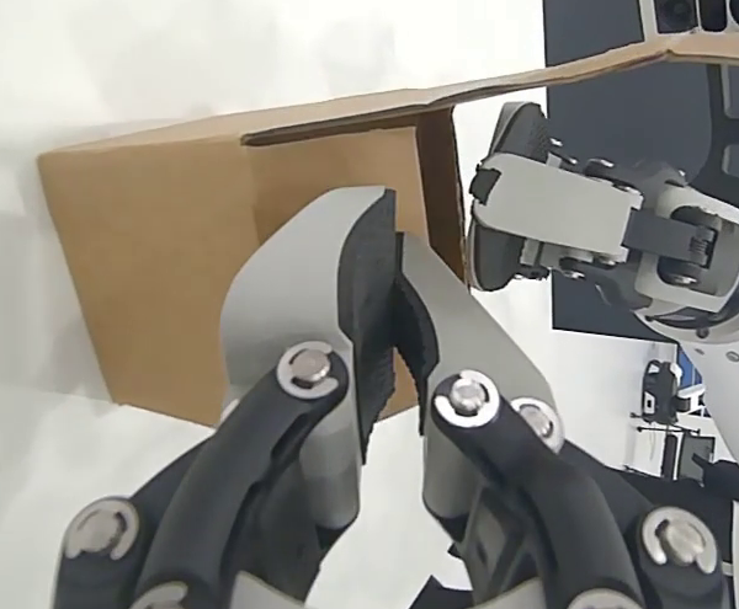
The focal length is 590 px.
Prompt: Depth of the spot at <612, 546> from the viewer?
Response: Approximately 7.1 centimetres.

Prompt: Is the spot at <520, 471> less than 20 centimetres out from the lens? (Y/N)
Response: Y

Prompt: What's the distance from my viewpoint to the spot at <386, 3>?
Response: Around 30.2 centimetres.

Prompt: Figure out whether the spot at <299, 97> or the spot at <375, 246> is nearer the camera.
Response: The spot at <375, 246> is nearer the lens.

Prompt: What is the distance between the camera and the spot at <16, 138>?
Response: I'd estimate 15.6 centimetres.

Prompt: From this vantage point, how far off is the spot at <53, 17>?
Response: Approximately 15.9 centimetres.

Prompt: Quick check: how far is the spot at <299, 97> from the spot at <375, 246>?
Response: Straight line: 16.0 centimetres.

